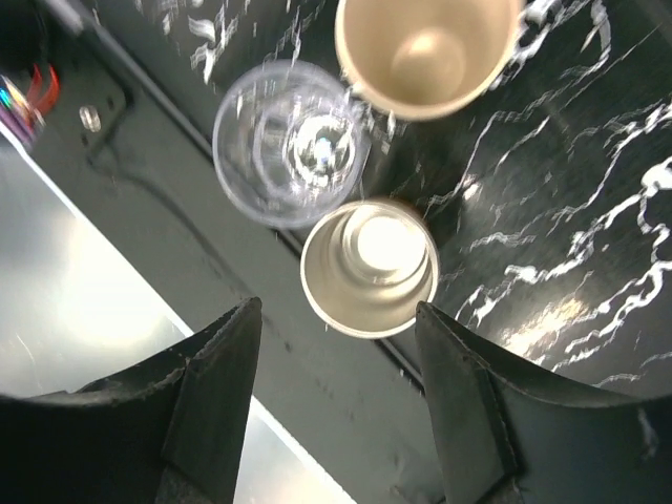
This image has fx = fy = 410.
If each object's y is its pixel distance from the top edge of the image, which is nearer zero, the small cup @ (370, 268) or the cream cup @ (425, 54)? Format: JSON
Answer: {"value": "the cream cup"}
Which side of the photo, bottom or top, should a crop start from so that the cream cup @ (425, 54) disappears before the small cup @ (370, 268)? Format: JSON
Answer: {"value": "top"}
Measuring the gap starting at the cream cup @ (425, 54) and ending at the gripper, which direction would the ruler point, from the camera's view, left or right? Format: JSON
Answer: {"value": "left"}
